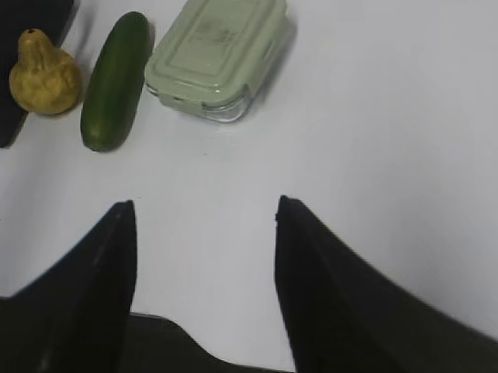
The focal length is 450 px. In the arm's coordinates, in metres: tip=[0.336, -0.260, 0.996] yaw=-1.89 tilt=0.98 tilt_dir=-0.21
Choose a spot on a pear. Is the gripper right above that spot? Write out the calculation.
Pear: at (45, 76)
Where the gripper would land: (253, 341)
Gap right in the image ≈ -0.184 m
Gap up in the image ≈ 0.242 m
Image right, in the arm's axes = (cos(yaw), sin(yaw)) = (cos(-1.89), sin(-1.89)) = (-0.314, -0.949)
Image up, in the arm's axes = (-sin(yaw), cos(yaw)) = (0.949, -0.314)
Move = gap right × image right + gap up × image up = -0.184 × (-0.314, -0.949) + 0.242 × (0.949, -0.314) = (0.287, 0.099) m
New position = tip + move = (0.336, -0.260) + (0.287, 0.099) = (0.623, -0.161) m
Distance to move = √(0.287² + 0.099²) = 0.304 m
Lined up (within 0.02 m)? 0.304 ≥ 0.02, so no
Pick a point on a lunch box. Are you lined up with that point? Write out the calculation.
Lunch box: at (218, 47)
Where the gripper would land: (253, 341)
Gap right in the image ≈ -0.011 m
Gap up in the image ≈ 0.233 m
Image right, in the arm's axes = (cos(yaw), sin(yaw)) = (cos(-1.89), sin(-1.89)) = (-0.314, -0.949)
Image up, in the arm's axes = (-sin(yaw), cos(yaw)) = (0.949, -0.314)
Move = gap right × image right + gap up × image up = -0.011 × (-0.314, -0.949) + 0.233 × (0.949, -0.314) = (0.225, -0.063) m
New position = tip + move = (0.336, -0.260) + (0.225, -0.063) = (0.561, -0.323) m
Distance to move = √(0.225² + (-0.063)²) = 0.234 m
Lined up (within 0.02 m)? 0.234 ≥ 0.02, so no
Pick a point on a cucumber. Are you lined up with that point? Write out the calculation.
Cucumber: at (116, 81)
Where the gripper would land: (253, 341)
Gap right in the image ≈ -0.116 m
Gap up in the image ≈ 0.237 m
Image right, in the arm's axes = (cos(yaw), sin(yaw)) = (cos(-1.89), sin(-1.89)) = (-0.314, -0.949)
Image up, in the arm's axes = (-sin(yaw), cos(yaw)) = (0.949, -0.314)
Move = gap right × image right + gap up × image up = -0.116 × (-0.314, -0.949) + 0.237 × (0.949, -0.314) = (0.261, 0.036) m
New position = tip + move = (0.336, -0.260) + (0.261, 0.036) = (0.597, -0.224) m
Distance to move = √(0.261² + 0.036²) = 0.263 m
Lined up (within 0.02 m)? 0.263 ≥ 0.02, so no
